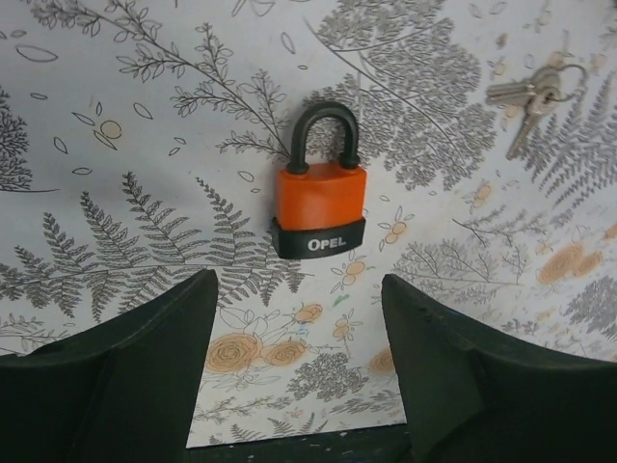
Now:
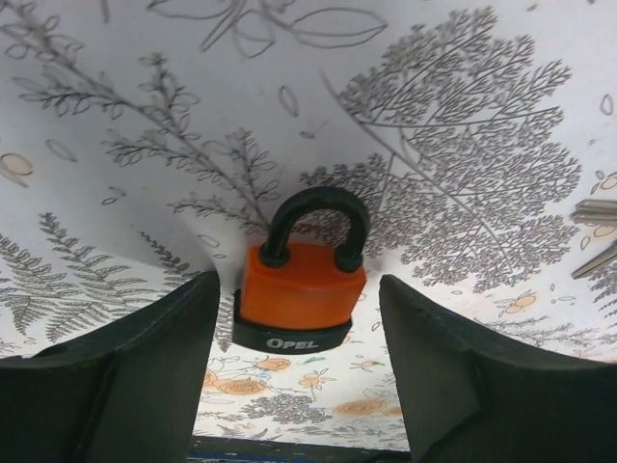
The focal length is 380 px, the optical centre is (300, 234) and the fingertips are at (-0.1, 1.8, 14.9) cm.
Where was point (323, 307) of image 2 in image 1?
[342, 202]
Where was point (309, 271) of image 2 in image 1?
[324, 173]
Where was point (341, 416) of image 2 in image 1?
[376, 375]
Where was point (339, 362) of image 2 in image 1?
[361, 297]
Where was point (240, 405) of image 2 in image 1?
[286, 381]
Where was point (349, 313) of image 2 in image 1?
[361, 210]
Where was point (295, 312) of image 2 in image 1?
[322, 210]
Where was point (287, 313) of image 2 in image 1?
[317, 214]
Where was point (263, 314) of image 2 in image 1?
[300, 220]
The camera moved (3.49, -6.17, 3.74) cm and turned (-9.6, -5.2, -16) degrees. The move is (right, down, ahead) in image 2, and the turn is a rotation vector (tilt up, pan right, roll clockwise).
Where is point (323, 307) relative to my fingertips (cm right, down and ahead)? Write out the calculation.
In image 1: (342, 202)
Lens distortion: small
With the camera's turn undone = (342, 202) rotated by (9.6, 5.2, 16) degrees = (395, 155)
Shift in y = 155 - 307 = -152 px
Pixels from centre = 155 - 234 = -79 px
Depth = (focal length * move down - pixels from centre * move ahead) / shift = (380 * (-6.17) - (-79) * 3.74) / (-152) = (-2344.6 - (-295.46)) / (-152) = -2049.14 / (-152) = 13.5 cm
Right of the camera = (x - centre x) * depth / focal length = (323 - 300) * 13.5 / 380 = 0.8 cm
Down from the camera = (y - centre y) * depth / focal length = (307 - 234) * 13.5 / 380 = 2.6 cm
Offset = (right, down, depth) - fingertips = (0.8, 2.6, 13.5) - (-0.1, 1.8, 14.9) = (0.9, 0.8, -1.4) cm
Between the fingers? yes
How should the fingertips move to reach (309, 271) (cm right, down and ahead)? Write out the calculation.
In image 1: (324, 173)
Lens distortion: small
With the camera's turn undone = (324, 173) rotated by (9.6, 5.2, 16) degrees = (386, 119)
Shift in y = 119 - 271 = -152 px
Pixels from centre = 119 - 234 = -115 px
Depth = (focal length * move down - pixels from centre * move ahead) / shift = (380 * (-6.17) - (-115) * 3.74) / (-152) = (-2344.6 - (-430.1)) / (-152) = -1914.5 / (-152) = 12.6 cm
Right of the camera = (x - centre x) * depth / focal length = (309 - 300) * 12.6 / 380 = 0.3 cm
Down from the camera = (y - centre y) * depth / focal length = (271 - 234) * 12.6 / 380 = 1.2 cm
Offset = (right, down, depth) - fingertips = (0.3, 1.2, 12.6) - (-0.1, 1.8, 14.9) = (0.4, -0.6, -2.3) cm
Between the fingers? no
